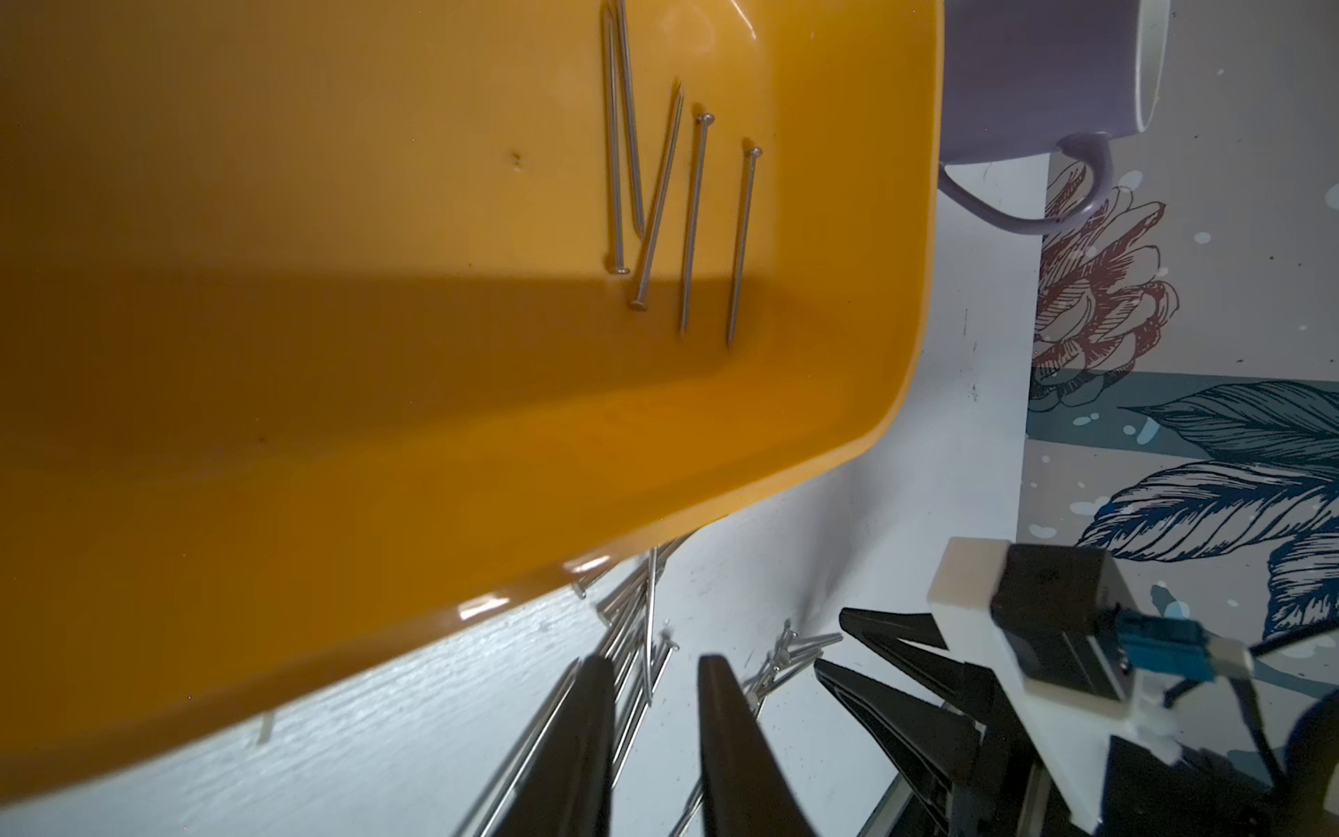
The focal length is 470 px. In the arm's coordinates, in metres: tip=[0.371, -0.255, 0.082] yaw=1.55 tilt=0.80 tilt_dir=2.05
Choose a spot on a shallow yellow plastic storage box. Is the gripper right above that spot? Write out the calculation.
Shallow yellow plastic storage box: at (346, 405)
Spot straight below the gripper: (518, 566)
Offset right in the picture ~ -0.041 m
Offset up in the picture ~ 0.050 m
Picture right, in the arm's axes = (cos(yaw), sin(yaw)) = (cos(1.55), sin(1.55)) = (0.021, 1.000)
Picture up, in the arm's axes = (-sin(yaw), cos(yaw)) = (-1.000, 0.021)
Move = offset right * picture right + offset up * picture up = -0.041 * (0.021, 1.000) + 0.050 * (-1.000, 0.021) = (-0.051, -0.040) m
Target = tip + move = (0.371, -0.255) + (-0.051, -0.040) = (0.320, -0.295) m
Length of the move = sqrt((-0.051)**2 + (-0.040)**2) = 0.065 m
Lined up (within 0.02 m)? 0.065 >= 0.02, so no
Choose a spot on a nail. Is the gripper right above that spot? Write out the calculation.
Nail: at (667, 164)
Spot straight below the gripper: (518, 566)
Offset right in the picture ~ 0.056 m
Offset up in the picture ~ 0.120 m
Picture right, in the arm's axes = (cos(yaw), sin(yaw)) = (cos(1.55), sin(1.55)) = (0.021, 1.000)
Picture up, in the arm's axes = (-sin(yaw), cos(yaw)) = (-1.000, 0.021)
Move = offset right * picture right + offset up * picture up = 0.056 * (0.021, 1.000) + 0.120 * (-1.000, 0.021) = (-0.119, 0.059) m
Target = tip + move = (0.371, -0.255) + (-0.119, 0.059) = (0.252, -0.196) m
Length of the move = sqrt((-0.119)**2 + 0.059**2) = 0.133 m
Lined up (within 0.02 m)? 0.133 >= 0.02, so no
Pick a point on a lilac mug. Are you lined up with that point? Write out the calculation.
Lilac mug: at (1053, 68)
Spot straight below the gripper: (518, 566)
Offset right in the picture ~ 0.199 m
Offset up in the picture ~ 0.168 m
Picture right, in the arm's axes = (cos(yaw), sin(yaw)) = (cos(1.55), sin(1.55)) = (0.021, 1.000)
Picture up, in the arm's axes = (-sin(yaw), cos(yaw)) = (-1.000, 0.021)
Move = offset right * picture right + offset up * picture up = 0.199 * (0.021, 1.000) + 0.168 * (-1.000, 0.021) = (-0.164, 0.203) m
Target = tip + move = (0.371, -0.255) + (-0.164, 0.203) = (0.207, -0.052) m
Length of the move = sqrt((-0.164)**2 + 0.203**2) = 0.261 m
Lined up (within 0.02 m)? 0.261 >= 0.02, so no
